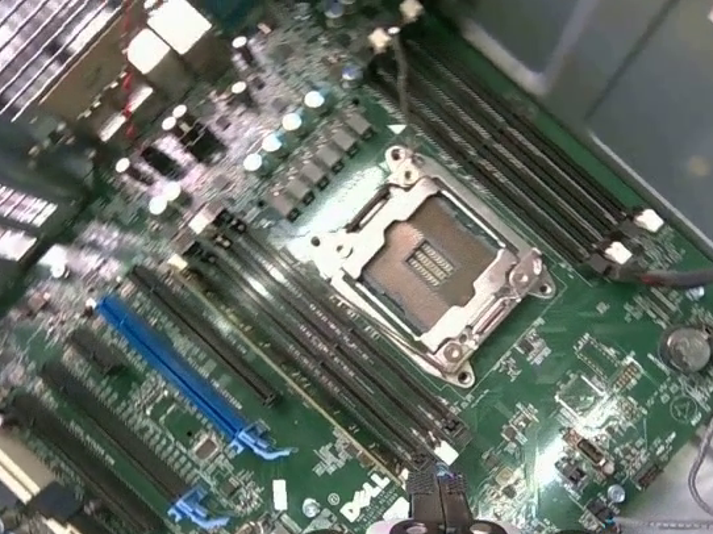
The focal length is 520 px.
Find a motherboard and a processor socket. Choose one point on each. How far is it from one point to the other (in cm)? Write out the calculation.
Motherboard: at (326, 286), depth: about 24.3 cm
Processor socket: at (425, 261), depth: about 24.2 cm
Offset in the image plane: about 4.8 cm
Depth offset = 24.3 - 24.2 = 0.1 cm
Distance = sqrt(offset in the image plane^2 + depth offset^2) = sqrt(4.8^2 + 0.1^2) = 4.8 cm
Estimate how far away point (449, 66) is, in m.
0.245
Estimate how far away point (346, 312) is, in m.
0.242
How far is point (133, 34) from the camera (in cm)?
22.2
